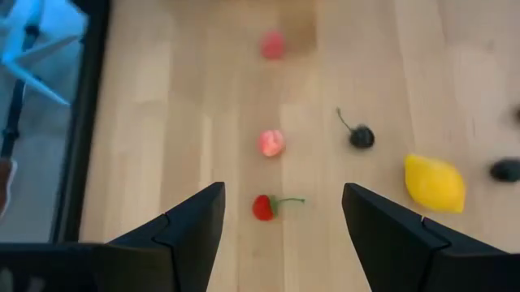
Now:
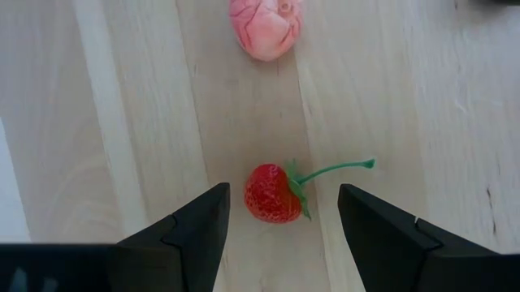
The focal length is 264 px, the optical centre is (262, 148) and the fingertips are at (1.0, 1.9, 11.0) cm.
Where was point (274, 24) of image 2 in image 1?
[271, 145]
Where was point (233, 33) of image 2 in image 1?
[259, 145]
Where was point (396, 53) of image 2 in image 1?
[323, 159]
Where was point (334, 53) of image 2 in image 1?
[296, 157]
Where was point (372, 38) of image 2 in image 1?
[313, 153]
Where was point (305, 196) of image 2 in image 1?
[278, 210]
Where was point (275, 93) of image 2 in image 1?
[271, 169]
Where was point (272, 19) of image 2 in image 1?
[272, 144]
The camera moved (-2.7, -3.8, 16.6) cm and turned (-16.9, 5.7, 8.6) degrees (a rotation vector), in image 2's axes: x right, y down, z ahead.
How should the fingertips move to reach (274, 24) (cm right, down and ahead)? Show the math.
Match in image 1: (271, 145)
Lens distortion: small
With the camera's turn undone = (271, 145) rotated by (16.9, -5.7, -8.6) degrees = (238, 65)
Shift in y = 65 - 24 = 41 px
Pixels from centre = 65 - 148 = -83 px
Depth = (focal length * move down - pixels from centre * move ahead) / shift = (264 * (-3.8) - (-83) * 16.6) / 41 = (-1003.2 - (-1377.8)) / 41 = 374.6 / 41 = 9.1 cm
Right of the camera = (x - centre x) * depth / focal length = (274 - 262) * 9.1 / 264 = 0.4 cm
Down from the camera = (y - centre y) * depth / focal length = (24 - 148) * 9.1 / 264 = -4.3 cm
From the fingertips = (right, down, depth) - fingertips = (0.4, -4.3, 9.1) - (1.0, 1.9, 11.0) = (-0.6, -6.2, -1.9) cm
Would closing now pinch that exact spot? no
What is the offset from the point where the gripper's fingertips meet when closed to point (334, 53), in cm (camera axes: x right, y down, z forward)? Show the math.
Match in image 1: (296, 157)
Lens distortion: small
With the camera's turn undone = (296, 157) rotated by (16.9, -5.7, -8.6) degrees = (265, 75)
Shift in x = 265 - 334 = -69 px
Pixels from centre = 265 - 262 = 3 px
Depth = (focal length * move right - pixels from centre * move ahead) / shift = (264 * (-2.7) - 3 * 16.6) / (-69) = (-712.8 - 49.8) / (-69) = -762.6 / (-69) = 11.1 cm
Right of the camera = (x - centre x) * depth / focal length = (334 - 262) * 11.1 / 264 = 3.0 cm
Down from the camera = (y - centre y) * depth / focal length = (53 - 148) * 11.1 / 264 = -4.0 cm
From the fingertips = (right, down, depth) - fingertips = (3.0, -4.0, 11.1) - (1.0, 1.9, 11.0) = (2.0, -5.9, 0.1) cm
Would closing now pinch that exact spot? no
